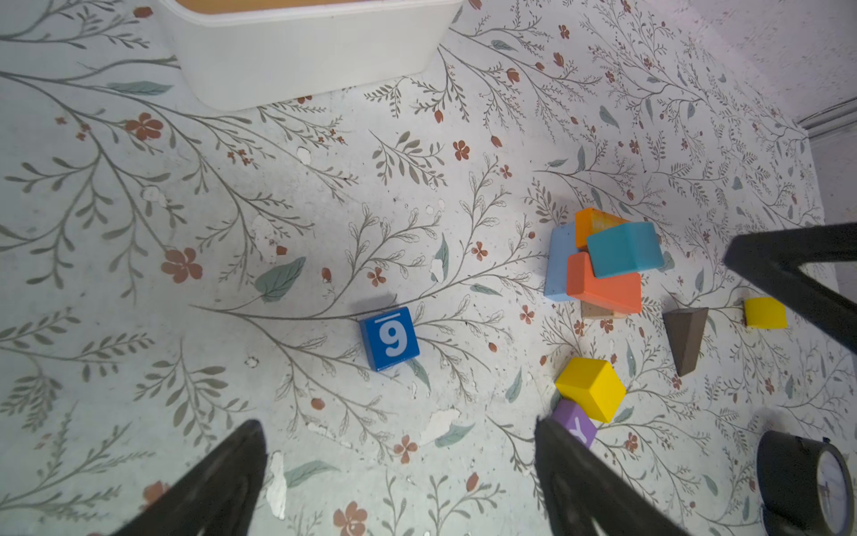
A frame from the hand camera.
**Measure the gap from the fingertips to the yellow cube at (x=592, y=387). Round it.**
7 in.

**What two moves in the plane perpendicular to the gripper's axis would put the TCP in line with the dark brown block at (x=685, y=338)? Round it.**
Right: 11 in / down: 4 in.

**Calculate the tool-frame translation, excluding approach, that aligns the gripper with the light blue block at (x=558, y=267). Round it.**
Right: 5 in / down: 1 in.

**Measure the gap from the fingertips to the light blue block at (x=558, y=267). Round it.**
8 in.

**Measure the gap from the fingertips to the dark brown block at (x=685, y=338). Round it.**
13 in.

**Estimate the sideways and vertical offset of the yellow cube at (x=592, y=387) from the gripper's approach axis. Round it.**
Right: 5 in / down: 3 in.

